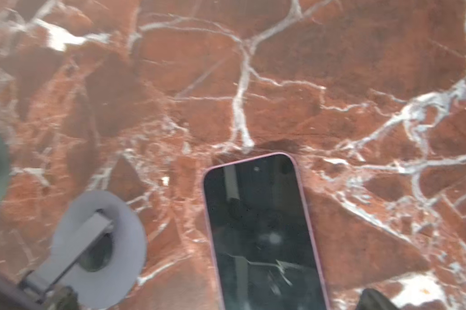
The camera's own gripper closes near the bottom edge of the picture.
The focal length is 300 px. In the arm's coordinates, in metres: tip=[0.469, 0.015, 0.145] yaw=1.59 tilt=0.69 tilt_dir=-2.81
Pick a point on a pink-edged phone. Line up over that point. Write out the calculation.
Pink-edged phone: at (270, 272)
Going straight down, the gripper lands at: (261, 239)
Gap right in the image ≈ 0.006 m
Gap up in the image ≈ -0.021 m
Image right, in the arm's axes = (cos(yaw), sin(yaw)) = (cos(1.59), sin(1.59)) = (-0.019, 1.000)
Image up, in the arm's axes = (-sin(yaw), cos(yaw)) = (-1.000, -0.019)
Move = gap right × image right + gap up × image up = 0.006 × (-0.019, 1.000) + (-0.021) × (-1.000, -0.019) = (0.021, 0.006) m
Goal = tip + move = (0.469, 0.015) + (0.021, 0.006) = (0.490, 0.021) m
Length of the move = √(0.021² + 0.006²) = 0.022 m
Lined up before the move (within 0.02 m)? 0.022 ≥ 0.02, so no
